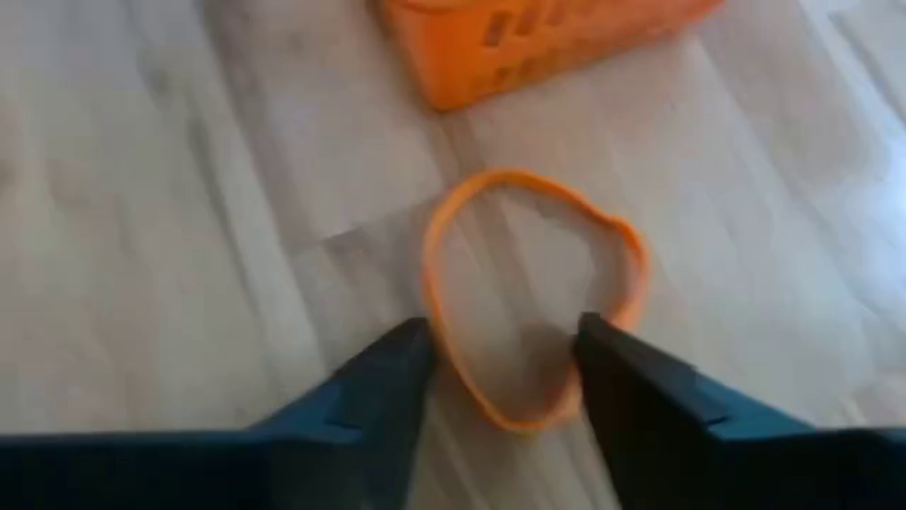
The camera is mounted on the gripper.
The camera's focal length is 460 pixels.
Wrist-cam up/down from the gripper's centerline toward the orange basket @ column 486, row 44:
up
the orange basket @ column 486, row 44 camera distance:
89 millimetres
